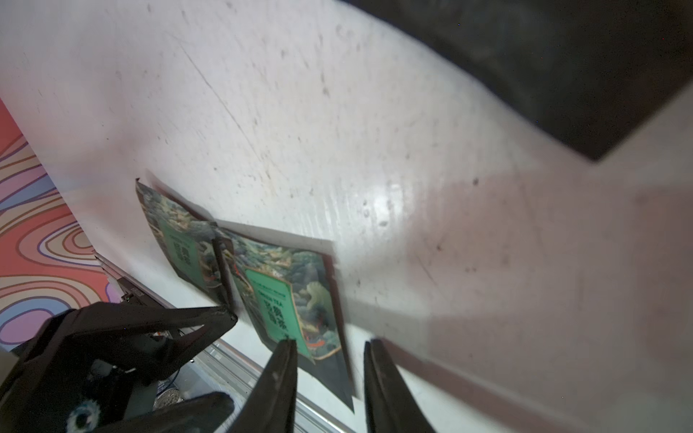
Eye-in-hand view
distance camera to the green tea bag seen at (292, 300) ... 5 inches
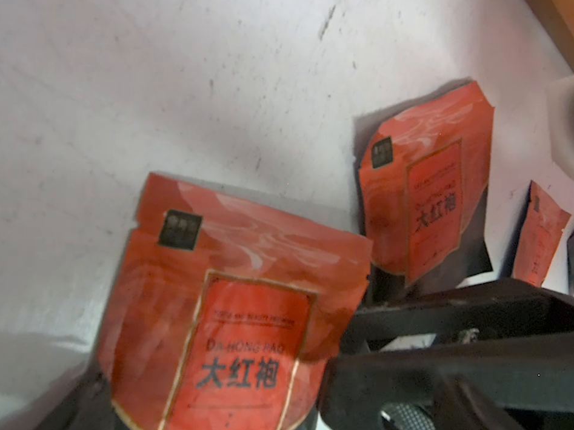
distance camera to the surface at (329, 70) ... 5 inches
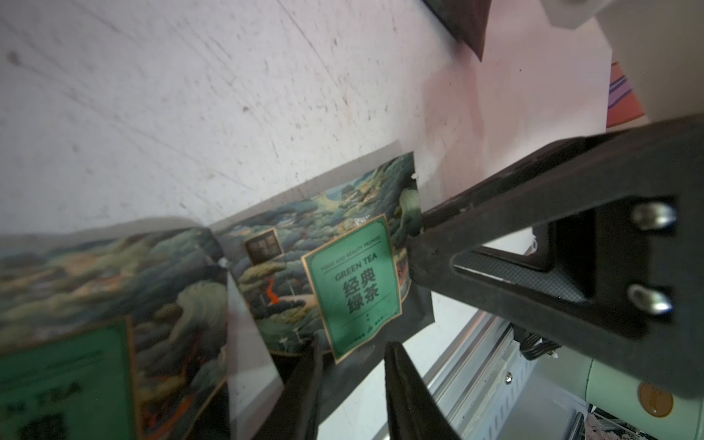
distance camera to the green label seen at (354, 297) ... 4 inches
